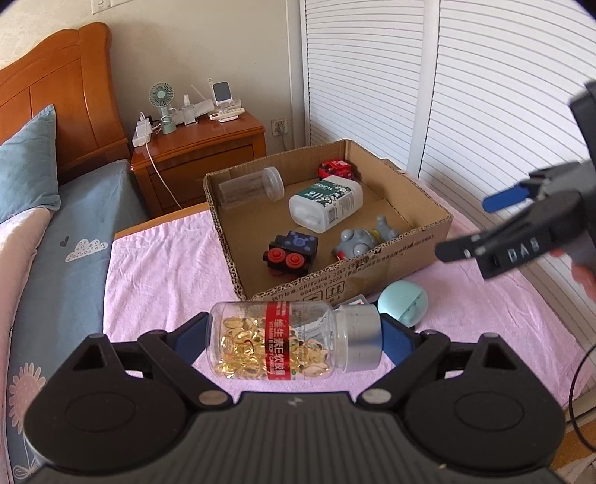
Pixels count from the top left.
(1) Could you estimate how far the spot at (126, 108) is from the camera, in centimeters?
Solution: 90.7
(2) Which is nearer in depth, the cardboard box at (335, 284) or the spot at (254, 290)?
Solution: cardboard box at (335, 284)
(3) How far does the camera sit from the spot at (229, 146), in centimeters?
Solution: 89.4
